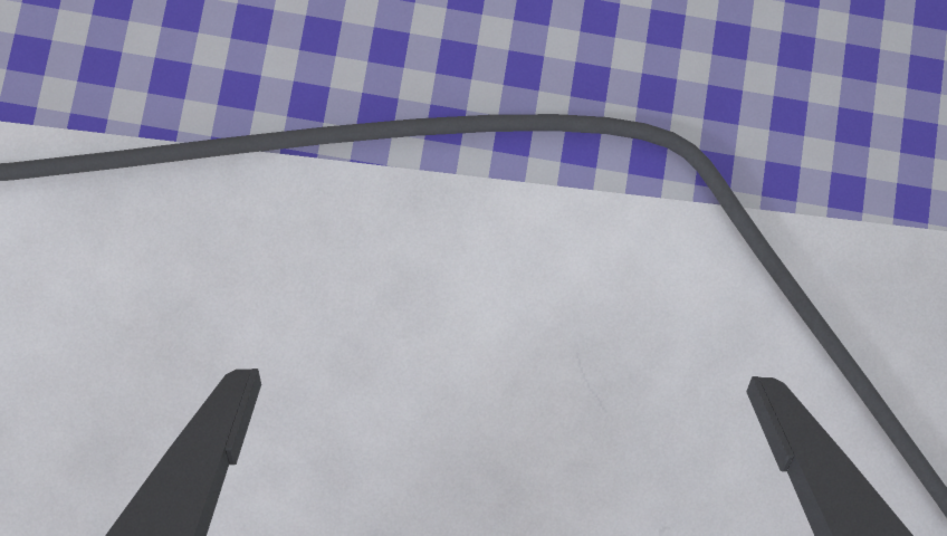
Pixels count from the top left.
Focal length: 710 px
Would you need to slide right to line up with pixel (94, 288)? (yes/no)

no

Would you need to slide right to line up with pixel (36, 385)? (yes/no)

no

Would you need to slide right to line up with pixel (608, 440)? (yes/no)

yes

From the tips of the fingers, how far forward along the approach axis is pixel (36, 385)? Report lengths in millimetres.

33 mm

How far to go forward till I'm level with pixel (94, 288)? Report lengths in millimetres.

50 mm

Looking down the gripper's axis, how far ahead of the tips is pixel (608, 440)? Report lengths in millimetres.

27 mm

